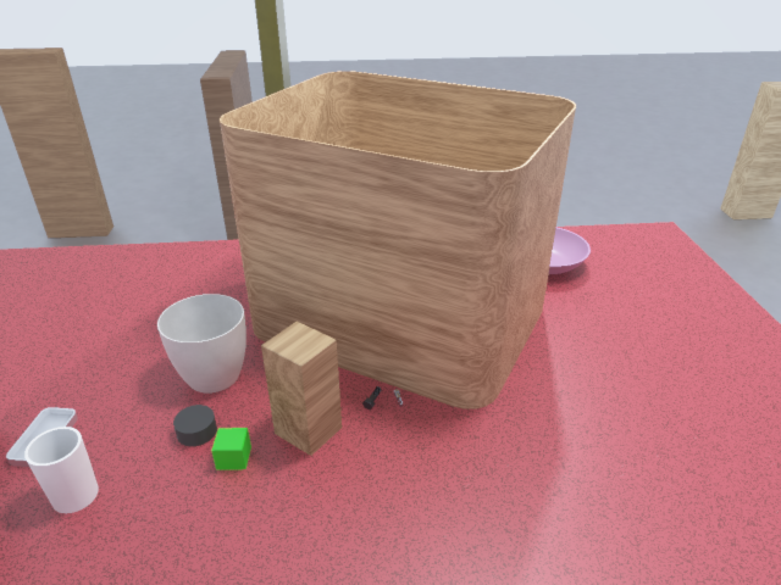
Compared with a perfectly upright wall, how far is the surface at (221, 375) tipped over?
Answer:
15°.
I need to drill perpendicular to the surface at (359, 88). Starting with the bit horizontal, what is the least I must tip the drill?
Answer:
0°.
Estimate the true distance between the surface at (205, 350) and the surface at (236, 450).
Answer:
12.5 centimetres.
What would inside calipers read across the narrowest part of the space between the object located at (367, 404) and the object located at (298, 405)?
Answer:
3.9 centimetres.
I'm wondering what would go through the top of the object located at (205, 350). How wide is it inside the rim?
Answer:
9.6 centimetres.
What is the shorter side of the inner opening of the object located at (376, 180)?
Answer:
27.6 centimetres.
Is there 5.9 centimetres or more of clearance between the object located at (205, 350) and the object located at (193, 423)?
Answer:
No.
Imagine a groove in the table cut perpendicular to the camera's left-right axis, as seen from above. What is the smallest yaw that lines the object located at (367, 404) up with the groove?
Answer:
24°.
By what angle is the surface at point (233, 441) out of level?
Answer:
0°.
